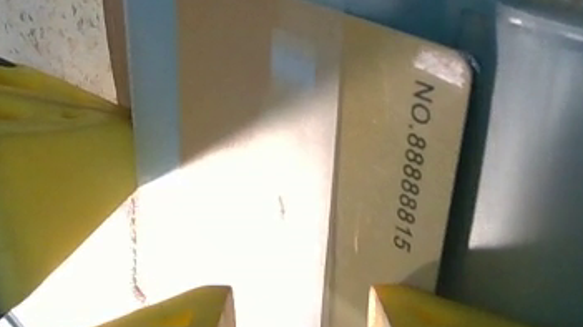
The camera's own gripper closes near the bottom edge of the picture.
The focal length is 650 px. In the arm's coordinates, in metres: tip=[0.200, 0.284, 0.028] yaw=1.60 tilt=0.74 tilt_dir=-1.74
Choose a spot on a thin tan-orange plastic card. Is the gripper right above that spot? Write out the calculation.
Thin tan-orange plastic card: pixel (339, 153)
Spot straight below the gripper: (344, 285)
Offset right in the image ≈ -0.001 m
Offset up in the image ≈ 0.022 m
Image right, in the arm's axes = (cos(yaw), sin(yaw)) = (cos(1.60), sin(1.60)) = (-0.029, 1.000)
Image up, in the arm's axes = (-sin(yaw), cos(yaw)) = (-1.000, -0.029)
Move = offset right × image right + offset up × image up = -0.001 × (-0.029, 1.000) + 0.022 × (-1.000, -0.029) = (-0.022, -0.002) m
Goal = tip + move = (0.200, 0.284) + (-0.022, -0.002) = (0.178, 0.282) m
Length of the move = √((-0.022)² + (-0.002)²) = 0.022 m
Lined up (within 0.02 m)? 0.022 ≥ 0.02, so no
